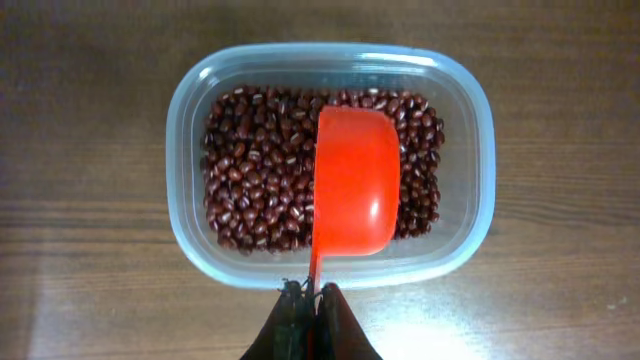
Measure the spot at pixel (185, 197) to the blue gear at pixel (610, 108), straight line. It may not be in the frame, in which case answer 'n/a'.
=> n/a
In this picture, how far from the camera is the beans at pixel (256, 180)? It may not be in the frame, in which case answer 'n/a'.
=> ~17.1 centimetres.
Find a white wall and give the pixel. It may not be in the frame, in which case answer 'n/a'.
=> n/a
